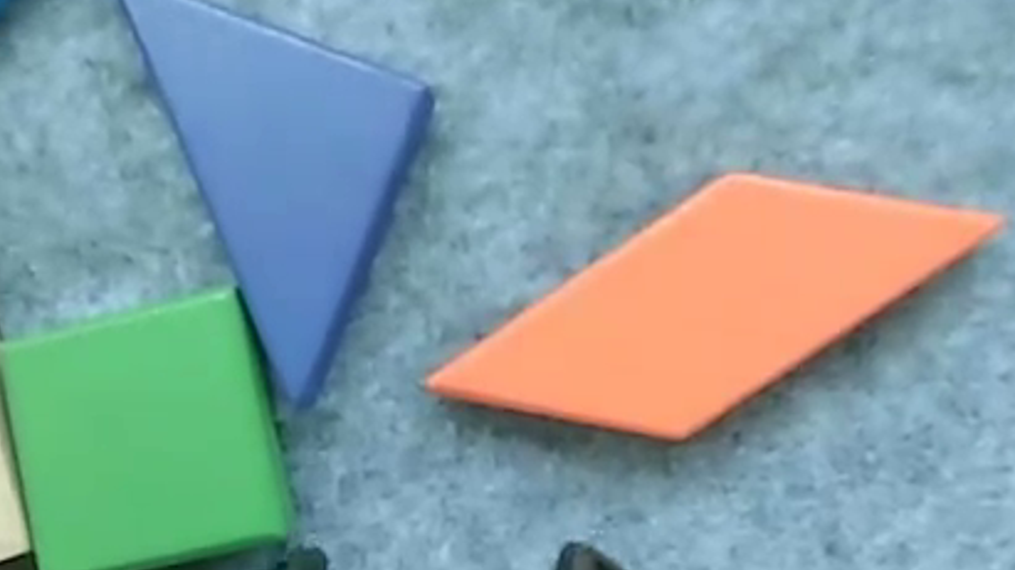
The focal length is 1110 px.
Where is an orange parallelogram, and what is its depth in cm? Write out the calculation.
Location: (714, 302)
Edge pixels: (658, 218), (769, 385)
Span in the image = sqrt((769 - 658)**2 + (385 - 218)**2) = 201 px
Actual span ~ 2.7 cm
Distance from the camera = focal length * actual span / span in the image = 1110 * 2.7 / 201 = 14.9 cm
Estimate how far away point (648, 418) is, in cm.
15.0
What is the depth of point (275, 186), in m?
0.155
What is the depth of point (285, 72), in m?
0.156
